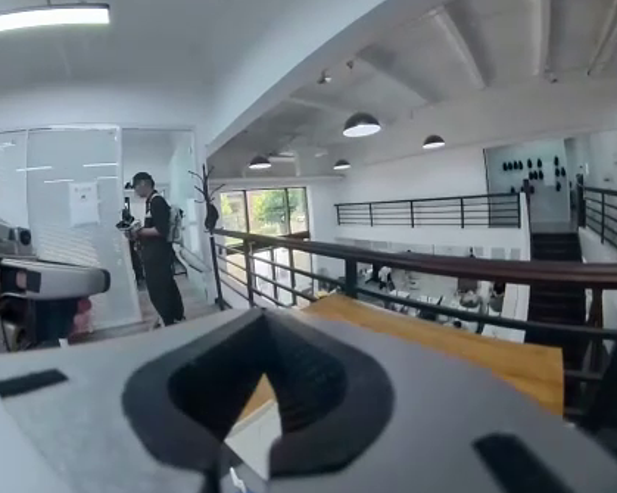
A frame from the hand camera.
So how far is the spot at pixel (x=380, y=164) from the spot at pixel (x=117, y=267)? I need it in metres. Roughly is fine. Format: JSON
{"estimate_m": 7.8}

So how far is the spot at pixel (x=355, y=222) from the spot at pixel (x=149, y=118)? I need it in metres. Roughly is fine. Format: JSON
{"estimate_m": 7.7}

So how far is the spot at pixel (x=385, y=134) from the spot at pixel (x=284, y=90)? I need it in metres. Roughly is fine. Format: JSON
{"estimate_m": 6.2}

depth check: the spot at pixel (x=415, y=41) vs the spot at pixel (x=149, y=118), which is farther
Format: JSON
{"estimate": "spot at pixel (x=415, y=41)"}

